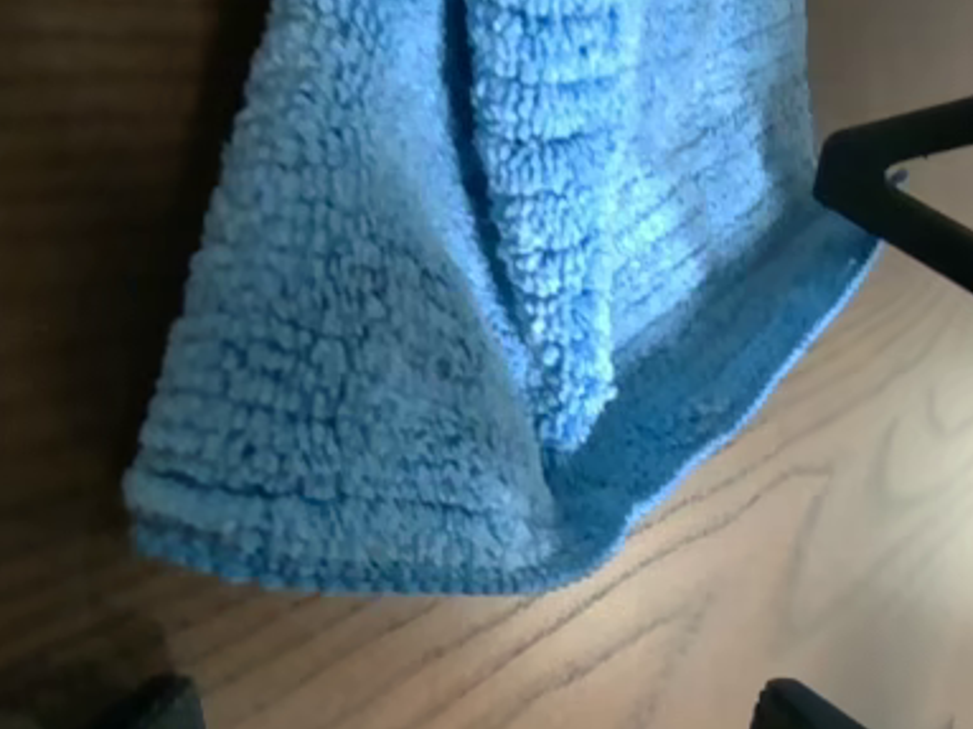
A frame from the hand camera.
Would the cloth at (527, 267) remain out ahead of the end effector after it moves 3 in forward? No.
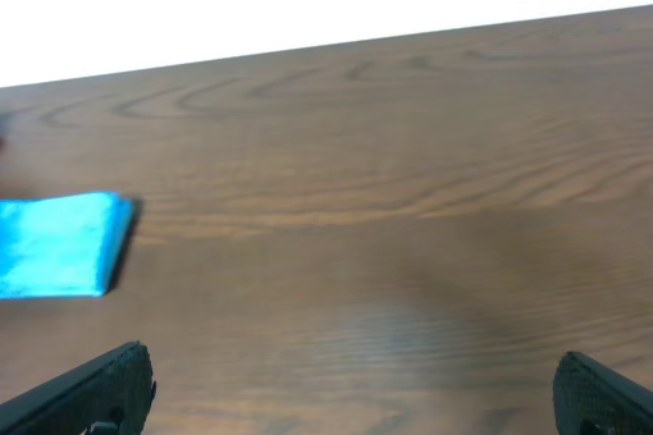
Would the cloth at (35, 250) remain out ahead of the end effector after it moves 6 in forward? Yes.
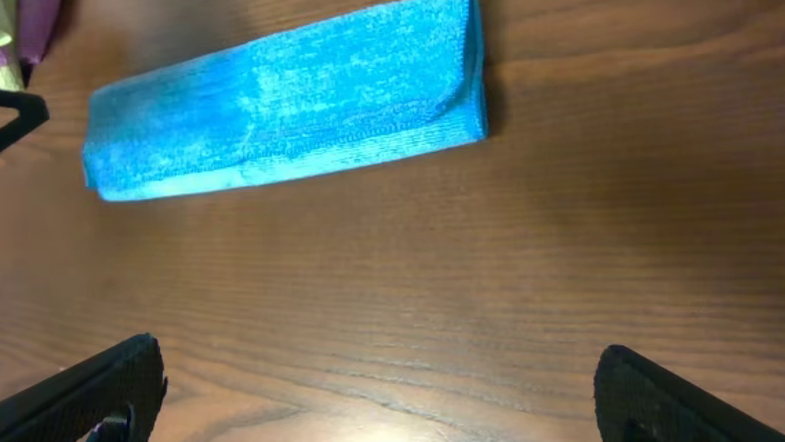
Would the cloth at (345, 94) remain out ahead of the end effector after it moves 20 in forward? No.
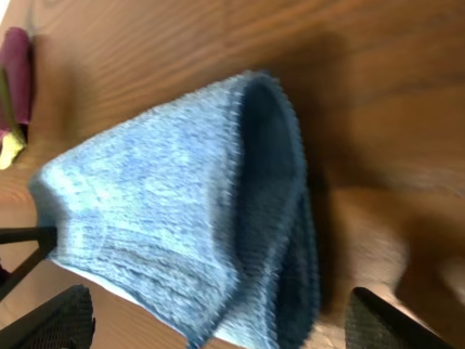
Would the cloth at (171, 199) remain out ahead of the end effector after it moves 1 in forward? Yes.
